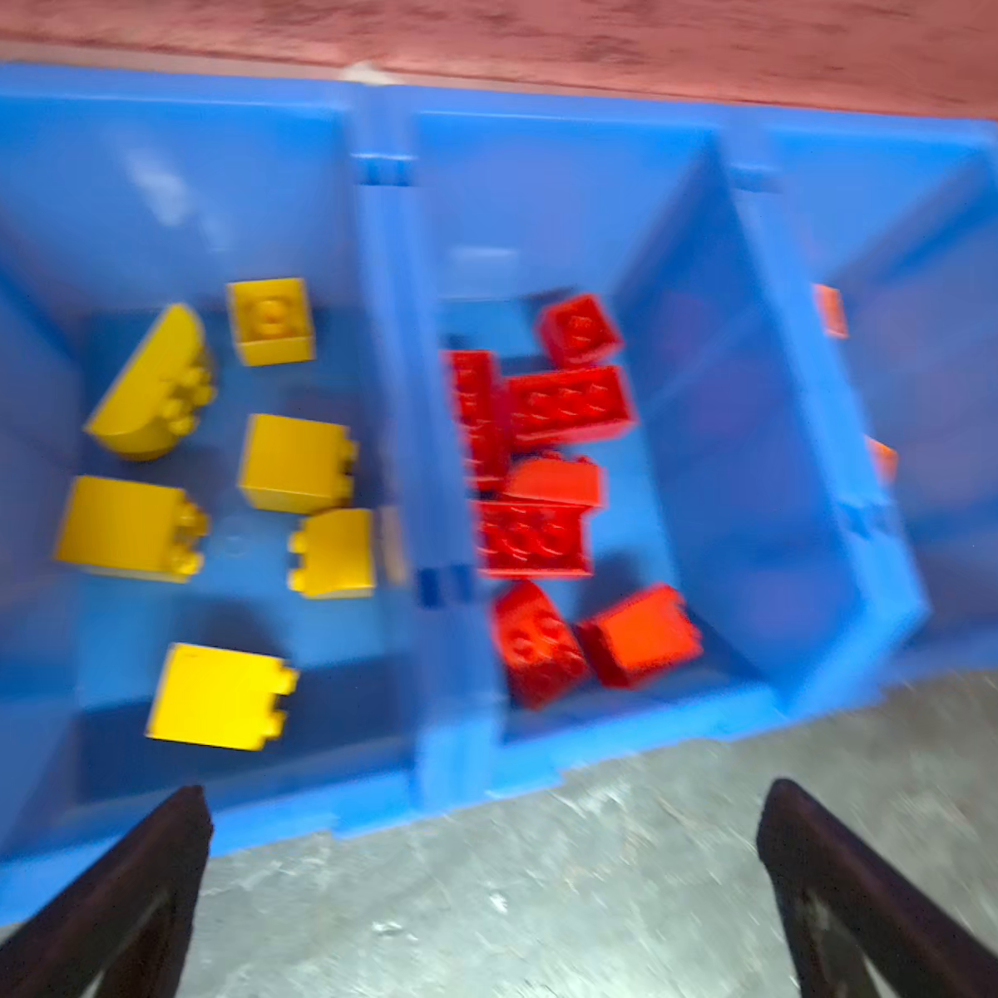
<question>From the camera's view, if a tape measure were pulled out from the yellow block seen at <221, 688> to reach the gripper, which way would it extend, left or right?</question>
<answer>right</answer>
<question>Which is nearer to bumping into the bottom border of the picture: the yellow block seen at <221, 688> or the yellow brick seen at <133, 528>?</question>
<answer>the yellow block</answer>
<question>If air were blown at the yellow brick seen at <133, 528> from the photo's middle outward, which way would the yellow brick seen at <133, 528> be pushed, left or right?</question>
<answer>left</answer>
